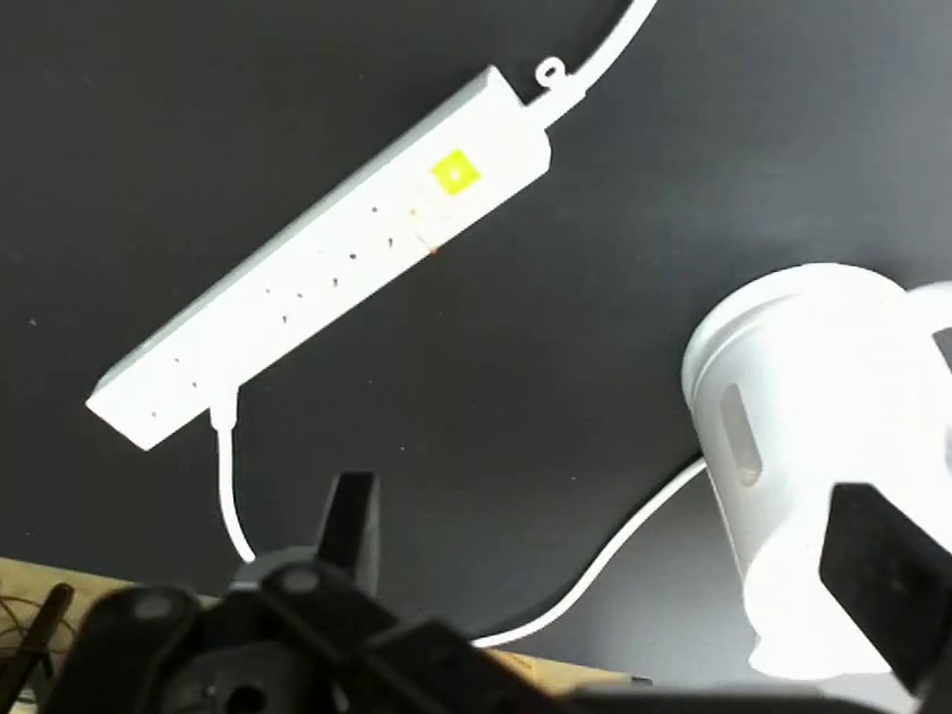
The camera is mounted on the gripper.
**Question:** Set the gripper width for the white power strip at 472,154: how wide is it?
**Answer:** 0.057 meters.

